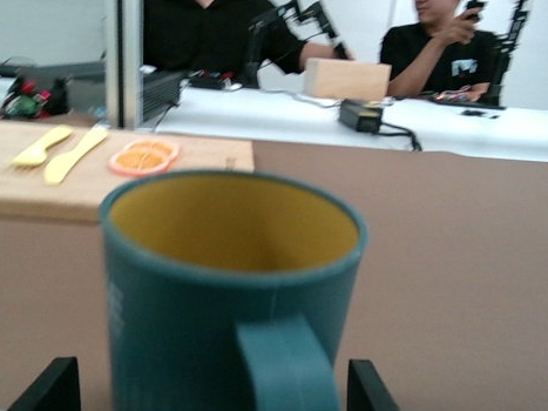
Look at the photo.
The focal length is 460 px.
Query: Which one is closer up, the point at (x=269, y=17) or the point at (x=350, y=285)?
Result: point at (x=350, y=285)
